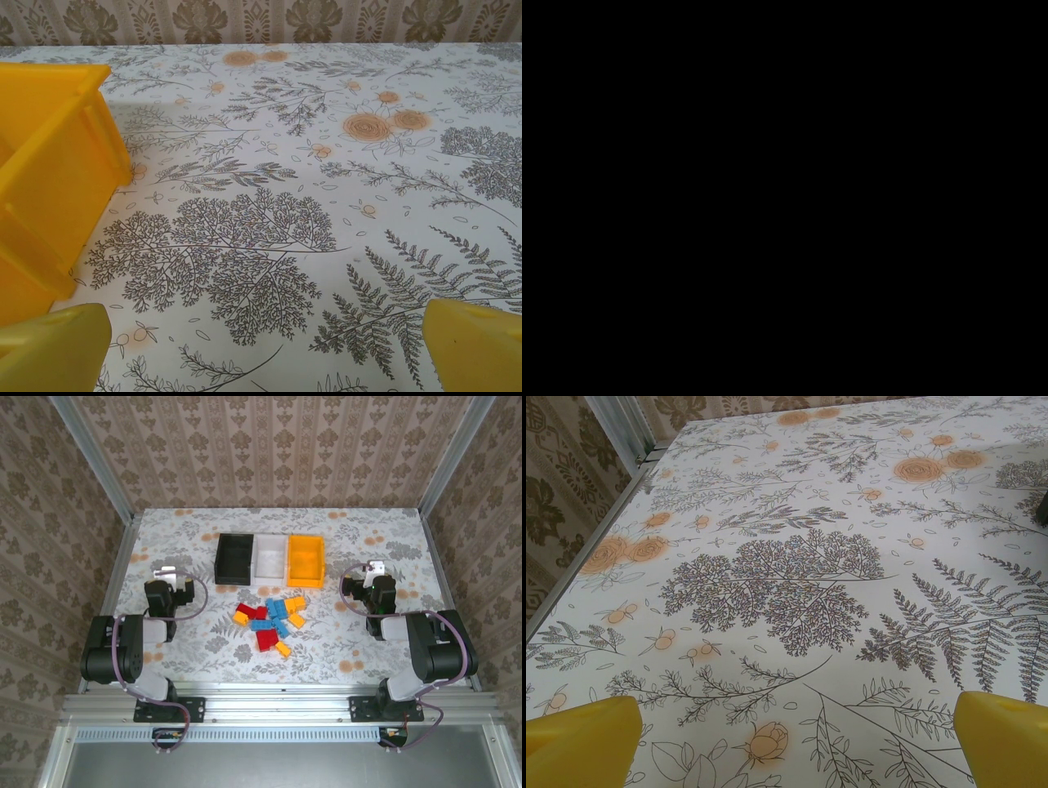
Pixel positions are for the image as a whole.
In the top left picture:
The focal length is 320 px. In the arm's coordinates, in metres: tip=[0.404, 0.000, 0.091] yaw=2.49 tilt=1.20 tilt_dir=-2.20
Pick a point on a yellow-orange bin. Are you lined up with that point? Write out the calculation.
Yellow-orange bin: pixel (50, 163)
Going straight down, the gripper lands at: (273, 384)
Offset right in the image ≈ -0.110 m
Offset up in the image ≈ 0.086 m
Image right, in the arm's axes = (cos(yaw), sin(yaw)) = (cos(2.49), sin(2.49)) = (-0.795, 0.606)
Image up, in the arm's axes = (-sin(yaw), cos(yaw)) = (-0.606, -0.795)
Move = offset right × image right + offset up × image up = -0.110 × (-0.795, 0.606) + 0.086 × (-0.606, -0.795) = (0.035, -0.135) m
New position = tip + move = (0.404, 0.000) + (0.035, -0.135) = (0.439, -0.135) m
Distance to move = √(0.035² + (-0.135)²) = 0.139 m
Lined up (within 0.02 m)? 0.139 ≥ 0.02, so no
